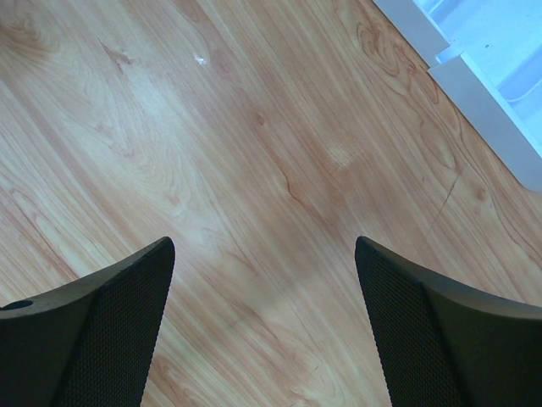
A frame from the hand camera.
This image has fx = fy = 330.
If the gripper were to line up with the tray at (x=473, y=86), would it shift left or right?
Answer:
Right, judging by the image.
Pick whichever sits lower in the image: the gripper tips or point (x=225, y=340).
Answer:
Point (x=225, y=340) is lower in the image.
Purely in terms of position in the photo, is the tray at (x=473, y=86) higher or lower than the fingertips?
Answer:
In the photo, the tray at (x=473, y=86) appears higher than the fingertips.
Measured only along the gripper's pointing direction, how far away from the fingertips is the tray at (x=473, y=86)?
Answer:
About 0.111 m.
